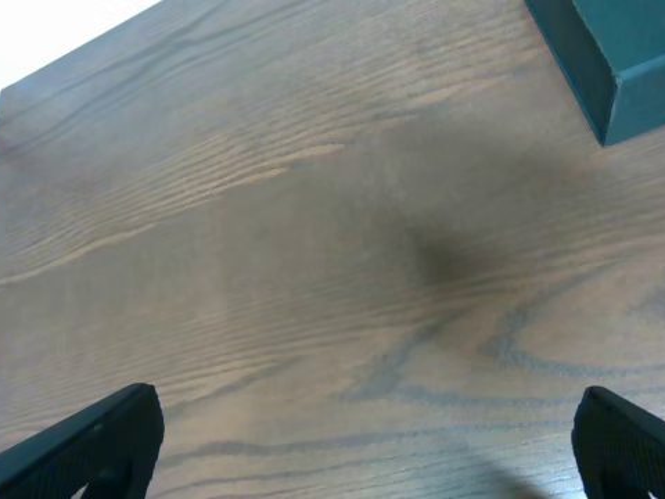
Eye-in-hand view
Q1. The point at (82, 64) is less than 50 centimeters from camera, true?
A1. nope

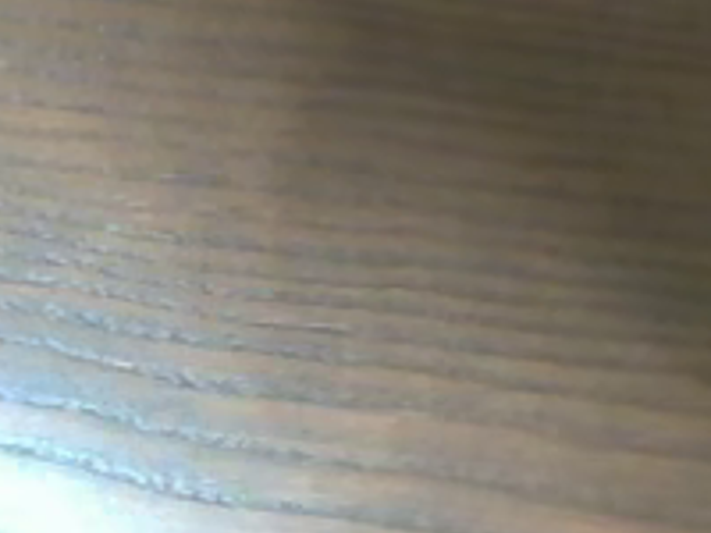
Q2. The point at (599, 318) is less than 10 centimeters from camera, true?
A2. nope

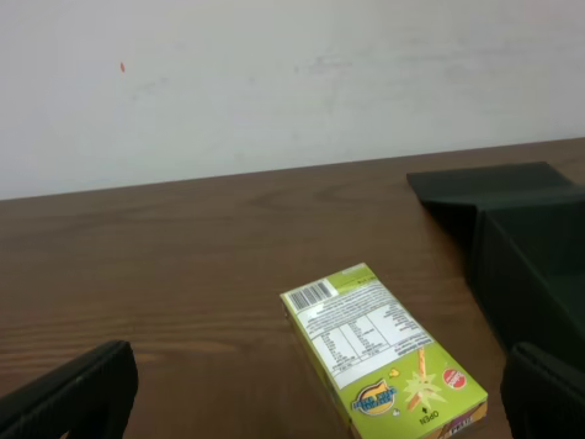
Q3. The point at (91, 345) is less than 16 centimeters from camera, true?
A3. nope

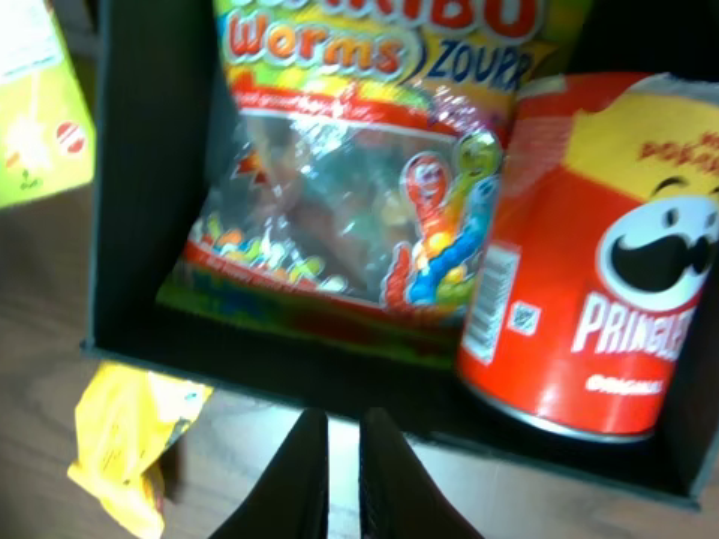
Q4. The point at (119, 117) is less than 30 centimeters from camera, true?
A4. yep

